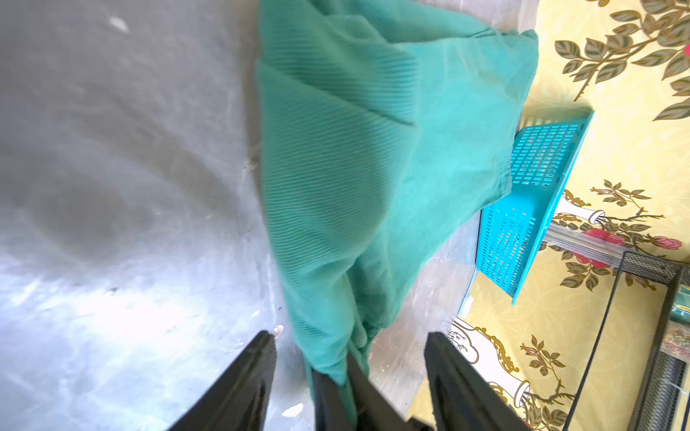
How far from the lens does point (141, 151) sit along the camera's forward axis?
8.7 cm

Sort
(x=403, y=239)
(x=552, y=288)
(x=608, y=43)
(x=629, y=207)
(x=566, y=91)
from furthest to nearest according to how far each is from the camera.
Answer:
(x=552, y=288)
(x=629, y=207)
(x=566, y=91)
(x=608, y=43)
(x=403, y=239)

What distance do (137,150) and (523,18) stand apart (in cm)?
43.8

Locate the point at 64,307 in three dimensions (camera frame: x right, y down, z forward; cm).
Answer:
(-10.0, 3.2, 8.6)

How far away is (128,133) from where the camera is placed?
0.08m

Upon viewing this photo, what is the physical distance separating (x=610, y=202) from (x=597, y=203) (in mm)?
26

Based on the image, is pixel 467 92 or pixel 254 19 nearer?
pixel 254 19

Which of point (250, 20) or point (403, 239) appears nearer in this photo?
point (250, 20)

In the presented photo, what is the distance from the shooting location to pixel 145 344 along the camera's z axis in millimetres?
109

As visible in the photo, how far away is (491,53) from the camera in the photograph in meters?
0.22

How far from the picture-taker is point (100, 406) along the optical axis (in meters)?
0.10

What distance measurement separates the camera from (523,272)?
47.9 cm

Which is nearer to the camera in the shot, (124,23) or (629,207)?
(124,23)

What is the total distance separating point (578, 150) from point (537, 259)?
465mm

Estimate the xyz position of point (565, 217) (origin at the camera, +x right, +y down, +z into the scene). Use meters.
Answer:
(0.640, 0.018, 0.701)

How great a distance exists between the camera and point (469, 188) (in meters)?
0.30

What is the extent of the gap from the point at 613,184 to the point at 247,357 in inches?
30.63

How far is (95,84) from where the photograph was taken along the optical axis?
7.4cm

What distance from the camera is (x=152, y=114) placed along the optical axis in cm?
8.6

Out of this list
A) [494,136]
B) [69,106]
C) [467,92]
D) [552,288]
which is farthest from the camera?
[552,288]

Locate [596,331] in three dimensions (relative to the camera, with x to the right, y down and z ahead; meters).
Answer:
(0.658, 0.298, 0.630)
